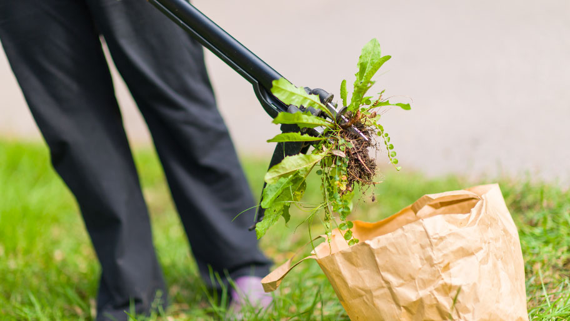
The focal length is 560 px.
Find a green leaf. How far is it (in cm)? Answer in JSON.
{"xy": [366, 71], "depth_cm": 81.7}
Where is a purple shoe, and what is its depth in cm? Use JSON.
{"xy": [249, 295], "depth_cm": 117.4}
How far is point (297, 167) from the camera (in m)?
0.80
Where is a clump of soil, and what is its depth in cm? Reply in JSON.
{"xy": [359, 154], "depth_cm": 82.0}
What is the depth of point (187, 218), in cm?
124.4
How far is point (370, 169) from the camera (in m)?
0.84
